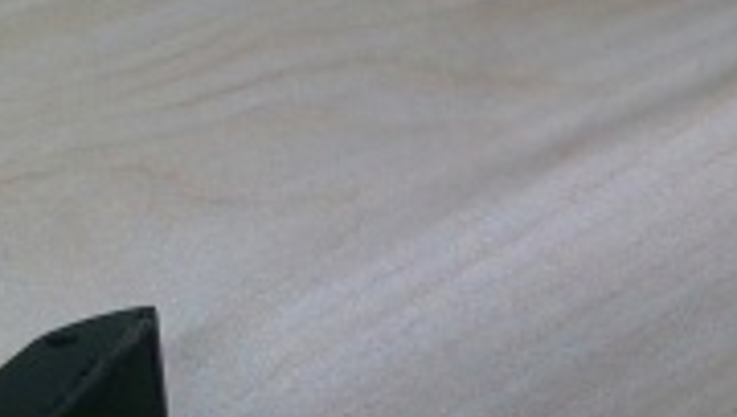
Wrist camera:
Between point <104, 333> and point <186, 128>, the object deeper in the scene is point <186, 128>.
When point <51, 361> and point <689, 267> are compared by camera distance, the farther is point <689, 267>.
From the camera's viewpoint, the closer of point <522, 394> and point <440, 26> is point <522, 394>.
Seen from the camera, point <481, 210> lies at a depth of 0.121 m.
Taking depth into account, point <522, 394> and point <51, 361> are 0.053 m apart.
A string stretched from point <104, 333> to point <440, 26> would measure 0.075 m.
